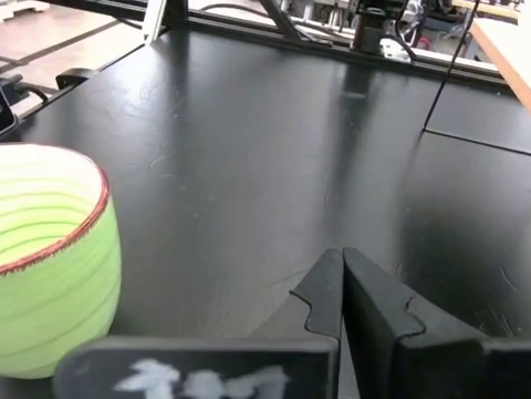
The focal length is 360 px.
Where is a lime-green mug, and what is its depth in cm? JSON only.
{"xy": [58, 259], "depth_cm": 13.8}
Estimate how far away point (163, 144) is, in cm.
38.2
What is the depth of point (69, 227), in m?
0.20
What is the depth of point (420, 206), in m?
0.36
